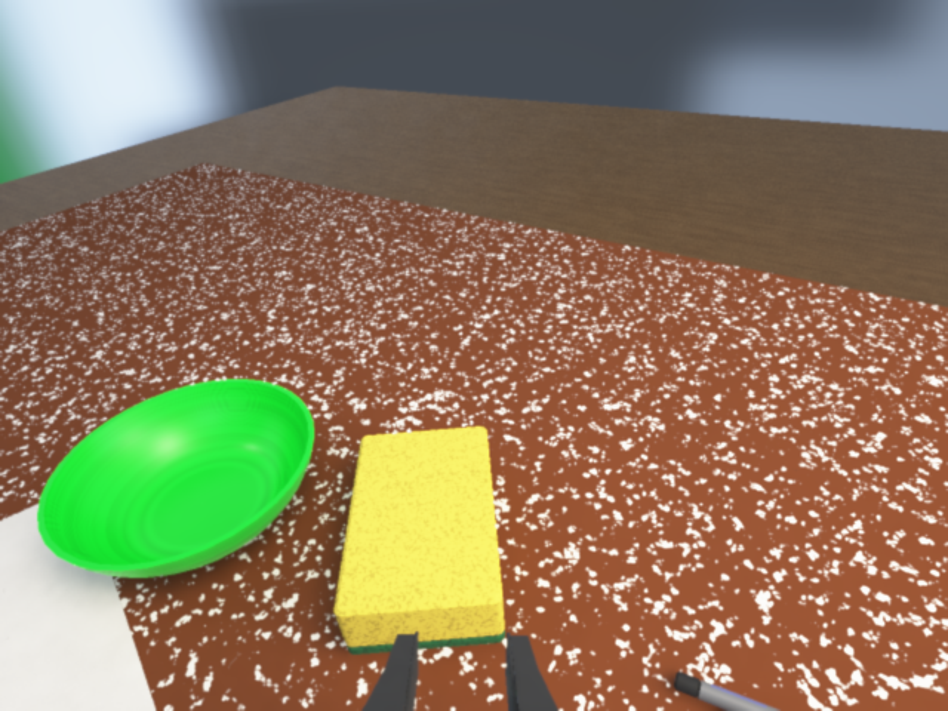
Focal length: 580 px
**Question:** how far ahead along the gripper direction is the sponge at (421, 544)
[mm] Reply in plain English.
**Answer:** The approach depth from the fingertips to the sponge at (421, 544) is about 140 mm.

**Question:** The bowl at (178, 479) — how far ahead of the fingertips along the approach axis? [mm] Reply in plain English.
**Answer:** Along the gripper's pointing direction, the bowl at (178, 479) lies ahead of the fingertips by 230 mm.

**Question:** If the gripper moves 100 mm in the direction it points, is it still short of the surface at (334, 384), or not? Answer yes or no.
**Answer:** Yes.

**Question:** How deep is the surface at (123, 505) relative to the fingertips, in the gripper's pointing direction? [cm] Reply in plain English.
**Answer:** Moving straight along its axis, the tool tip reaches the level of the surface at (123, 505) after 21 cm.

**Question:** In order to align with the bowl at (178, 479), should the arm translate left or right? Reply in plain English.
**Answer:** Relative to my fingers, the bowl at (178, 479) is on my left.

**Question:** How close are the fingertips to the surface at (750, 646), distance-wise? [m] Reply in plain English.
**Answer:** The gap between the jaw tips and the surface at (750, 646) is about 0.19 m.

